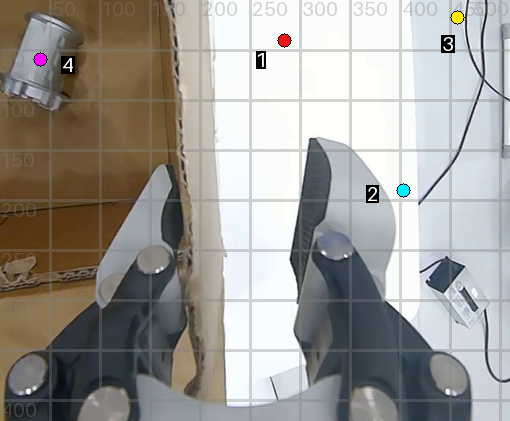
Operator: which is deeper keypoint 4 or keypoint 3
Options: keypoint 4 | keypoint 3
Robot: keypoint 3
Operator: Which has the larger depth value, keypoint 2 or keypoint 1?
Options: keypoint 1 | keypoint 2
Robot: keypoint 2
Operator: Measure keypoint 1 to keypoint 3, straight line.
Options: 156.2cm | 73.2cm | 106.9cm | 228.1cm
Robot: 106.9cm
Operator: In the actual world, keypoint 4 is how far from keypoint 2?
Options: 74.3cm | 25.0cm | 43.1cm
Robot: 43.1cm
